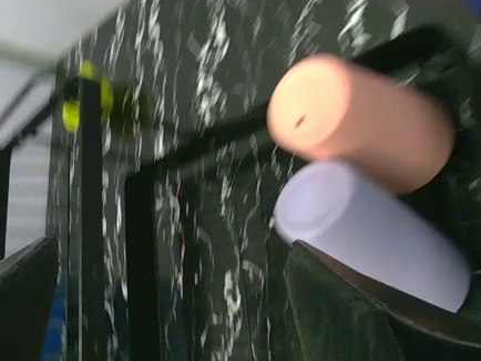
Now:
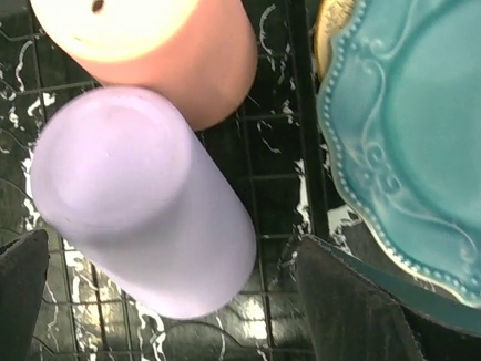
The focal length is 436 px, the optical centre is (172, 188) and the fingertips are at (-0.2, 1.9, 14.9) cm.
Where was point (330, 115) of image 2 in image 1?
out of view
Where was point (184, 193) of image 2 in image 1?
[352, 209]
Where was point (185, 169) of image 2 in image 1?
[351, 196]
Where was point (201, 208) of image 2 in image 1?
[370, 222]
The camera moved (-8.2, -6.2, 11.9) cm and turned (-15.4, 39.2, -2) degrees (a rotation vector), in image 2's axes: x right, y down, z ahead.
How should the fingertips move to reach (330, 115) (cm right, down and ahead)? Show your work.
Same point in image 1: out of view, so can't triangulate
Depth ≈ 22.5 cm
Right of the camera = (x - centre x) · depth / focal length = (330 - 172) · 22.5 / 436 = 8.2 cm
Down from the camera = (y - centre y) · depth / focal length = (115 - 188) · 22.5 / 436 = -3.8 cm
From the fingertips = (right, down, depth) - fingertips = (8.2, -3.8, 22.5) - (-0.2, 1.9, 14.9) = (8.4, -5.7, 7.6) cm
Between the fingers? no
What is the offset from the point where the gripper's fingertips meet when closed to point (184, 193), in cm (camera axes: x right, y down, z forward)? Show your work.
Same point in image 1: (352, 209)
Lens distortion: small
Corrected for the turn = (352, 209) rotated by (15.4, -39.2, 2) degrees = (41, 88)
Disparity in x = 41 - 184 = -143 px
Pixels from centre = 41 - 172 = -131 px
Depth = (focal length · move right - pixels from centre · move ahead) / disparity = (436 · (-8.2) - (-131) · 11.9) / (-143) = (-3575.2 - (-1558.9)) / (-143) = -2016.3 / (-143) = 14.1 cm
Right of the camera = (x - centre x) · depth / focal length = (184 - 172) · 14.1 / 436 = 0.4 cm
Down from the camera = (y - centre y) · depth / focal length = (193 - 188) · 14.1 / 436 = 0.2 cm
From the fingertips = (right, down, depth) - fingertips = (0.4, 0.2, 14.1) - (-0.2, 1.9, 14.9) = (0.6, -1.7, -0.8) cm
Between the fingers? maybe
